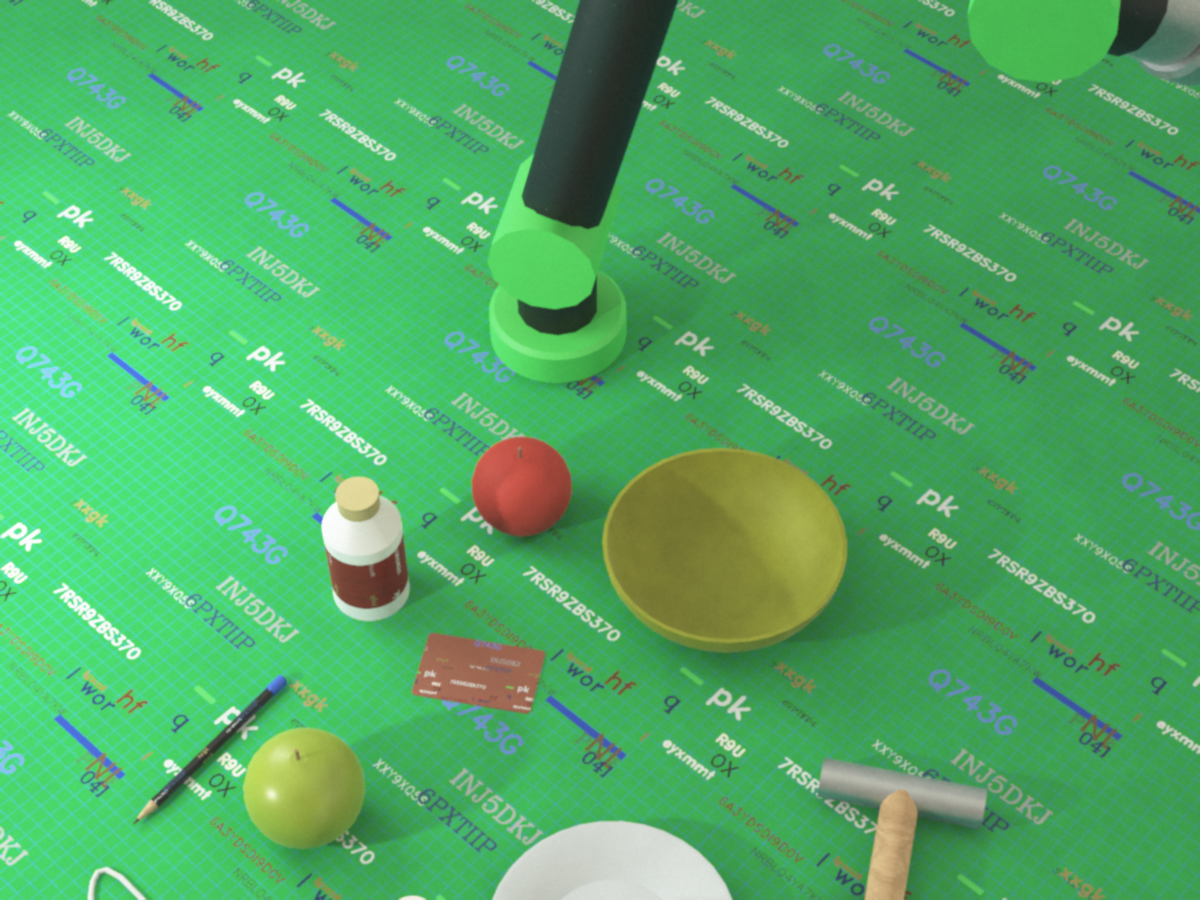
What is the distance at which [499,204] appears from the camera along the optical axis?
181.9 centimetres

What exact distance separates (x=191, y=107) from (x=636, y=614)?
2.323 feet

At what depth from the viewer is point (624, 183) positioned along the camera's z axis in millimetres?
1834

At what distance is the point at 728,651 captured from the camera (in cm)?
148.0

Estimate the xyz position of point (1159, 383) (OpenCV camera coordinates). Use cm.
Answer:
(44.3, -5.3, 168.3)

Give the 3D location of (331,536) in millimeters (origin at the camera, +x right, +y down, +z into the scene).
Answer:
(-188, 60, 1485)

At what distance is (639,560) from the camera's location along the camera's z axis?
1.557 meters

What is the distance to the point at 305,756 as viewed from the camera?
1382mm

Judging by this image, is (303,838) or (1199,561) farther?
(1199,561)

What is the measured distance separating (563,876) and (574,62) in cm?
55.3

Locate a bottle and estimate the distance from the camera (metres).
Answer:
(365, 551), 1.480 metres

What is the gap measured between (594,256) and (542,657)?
0.304 metres

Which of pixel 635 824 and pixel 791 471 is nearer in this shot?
pixel 635 824

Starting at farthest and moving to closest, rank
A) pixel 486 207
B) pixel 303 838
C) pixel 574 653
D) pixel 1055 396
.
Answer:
pixel 486 207 > pixel 1055 396 > pixel 574 653 > pixel 303 838

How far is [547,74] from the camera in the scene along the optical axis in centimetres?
192.7

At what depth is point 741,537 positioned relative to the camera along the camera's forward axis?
1581mm

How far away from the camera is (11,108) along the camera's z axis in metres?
1.902

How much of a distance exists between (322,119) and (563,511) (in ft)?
1.699

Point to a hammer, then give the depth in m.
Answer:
(898, 814), 1.406 m
